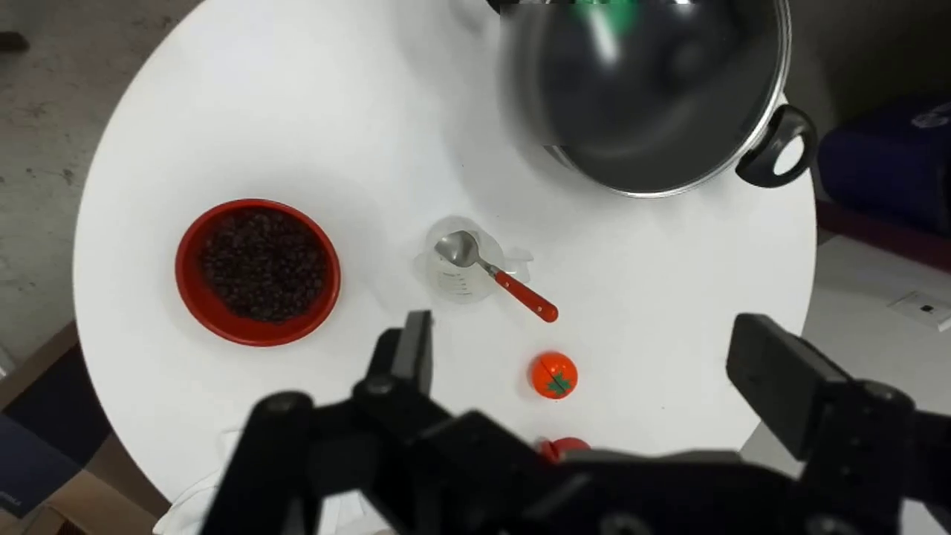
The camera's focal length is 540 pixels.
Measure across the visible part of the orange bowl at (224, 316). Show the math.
Physical size ≈ 15.9 cm
Edge pixels: (175, 273), (339, 273)
Apparent size = 339 − 175 = 164 px
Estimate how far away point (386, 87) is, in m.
0.565
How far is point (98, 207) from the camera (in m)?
0.561
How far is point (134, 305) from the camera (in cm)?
59.8
